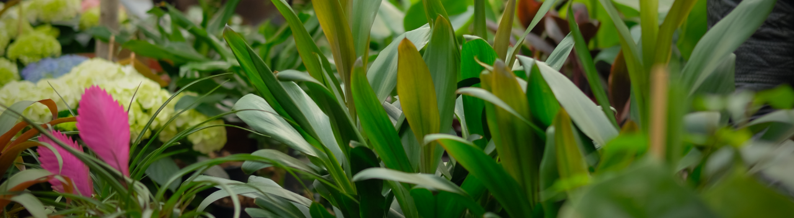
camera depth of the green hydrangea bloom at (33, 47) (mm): 1020
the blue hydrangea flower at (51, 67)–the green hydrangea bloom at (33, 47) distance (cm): 8
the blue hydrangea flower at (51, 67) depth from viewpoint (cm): 99
